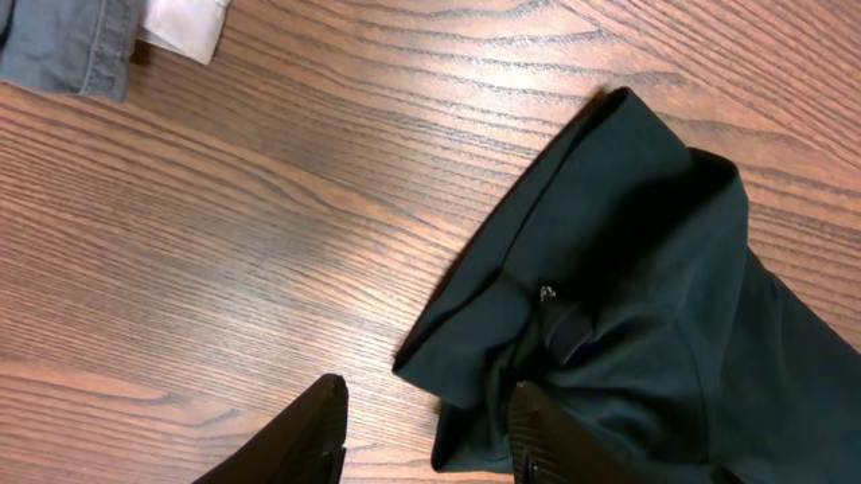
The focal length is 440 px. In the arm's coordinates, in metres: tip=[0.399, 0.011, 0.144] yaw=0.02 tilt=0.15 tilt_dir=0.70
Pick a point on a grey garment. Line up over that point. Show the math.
Grey garment: pixel (67, 49)
Spot straight below the gripper: (398, 205)
Gap right in the picture ~ -0.120 m
Gap up in the picture ~ 0.073 m
Picture right, in the arm's axes = (cos(yaw), sin(yaw)) = (cos(0.02), sin(0.02)) = (1.000, 0.020)
Picture up, in the arm's axes = (-sin(yaw), cos(yaw)) = (-0.020, 1.000)
Move = gap right * picture right + gap up * picture up = -0.120 * (1.000, 0.020) + 0.073 * (-0.020, 1.000) = (-0.121, 0.071) m
Target = tip + move = (0.399, 0.011) + (-0.121, 0.071) = (0.278, 0.082) m
Distance to move = sqrt((-0.121)**2 + 0.071**2) = 0.140 m
Lined up to begin with (within 0.02 m)? 0.140 >= 0.02, so no
